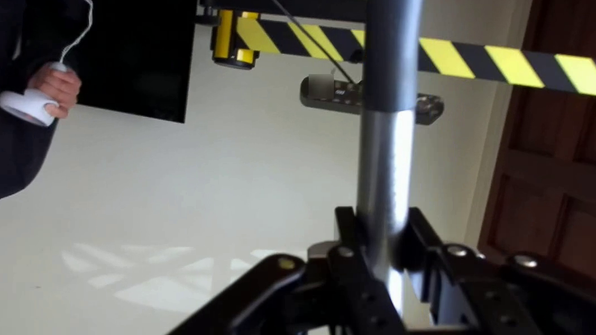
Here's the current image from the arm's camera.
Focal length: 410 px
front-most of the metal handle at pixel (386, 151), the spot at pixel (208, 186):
the metal handle at pixel (386, 151)
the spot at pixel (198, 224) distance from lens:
6 feet
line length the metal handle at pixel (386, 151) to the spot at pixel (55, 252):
8 feet
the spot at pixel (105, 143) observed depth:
6 feet
